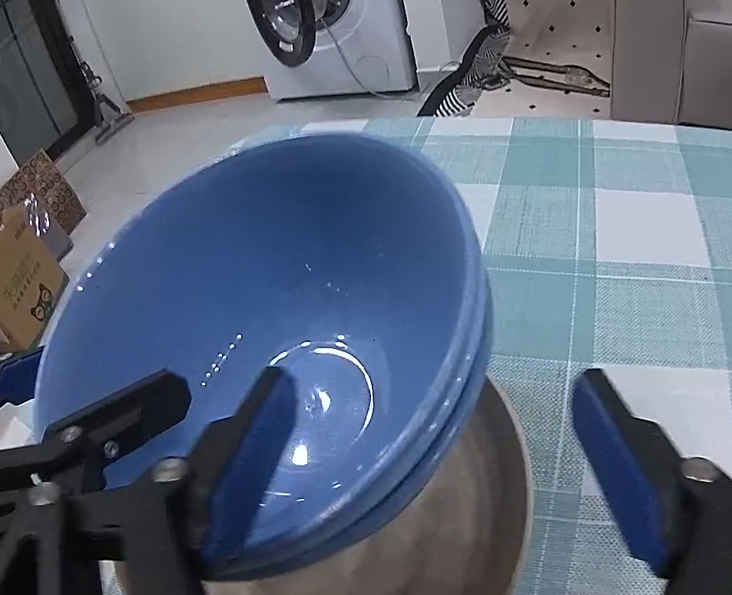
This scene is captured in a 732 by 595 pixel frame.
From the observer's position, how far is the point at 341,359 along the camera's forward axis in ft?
0.662

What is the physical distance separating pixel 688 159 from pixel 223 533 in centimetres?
39.7

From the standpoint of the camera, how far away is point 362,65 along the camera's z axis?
1481 millimetres

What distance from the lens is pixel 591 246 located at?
10.94 inches

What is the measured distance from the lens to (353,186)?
0.188 metres

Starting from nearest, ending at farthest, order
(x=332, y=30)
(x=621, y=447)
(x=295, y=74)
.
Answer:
(x=621, y=447) → (x=332, y=30) → (x=295, y=74)

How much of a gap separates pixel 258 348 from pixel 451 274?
0.111 m

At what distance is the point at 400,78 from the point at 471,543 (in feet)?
5.094

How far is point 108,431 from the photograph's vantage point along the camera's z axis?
0.122m

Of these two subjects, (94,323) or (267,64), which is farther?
(267,64)

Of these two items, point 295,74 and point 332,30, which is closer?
point 332,30

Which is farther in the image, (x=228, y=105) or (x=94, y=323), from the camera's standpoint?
(x=228, y=105)

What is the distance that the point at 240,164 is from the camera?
8.02 inches

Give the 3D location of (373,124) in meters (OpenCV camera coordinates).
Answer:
(0.005, -0.174, 0.457)

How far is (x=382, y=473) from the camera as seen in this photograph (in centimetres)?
9.6

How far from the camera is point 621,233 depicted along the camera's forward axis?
277 mm

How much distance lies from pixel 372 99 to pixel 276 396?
63.61 inches

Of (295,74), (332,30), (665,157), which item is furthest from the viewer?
(295,74)

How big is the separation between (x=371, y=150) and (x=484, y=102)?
1.343m

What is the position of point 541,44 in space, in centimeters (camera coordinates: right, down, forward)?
(68.6, -101.8, 160.0)

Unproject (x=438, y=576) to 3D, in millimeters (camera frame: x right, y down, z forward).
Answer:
(24, 112, 162)

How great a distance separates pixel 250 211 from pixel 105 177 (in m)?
2.009

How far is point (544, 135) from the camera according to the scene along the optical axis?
14.63 inches
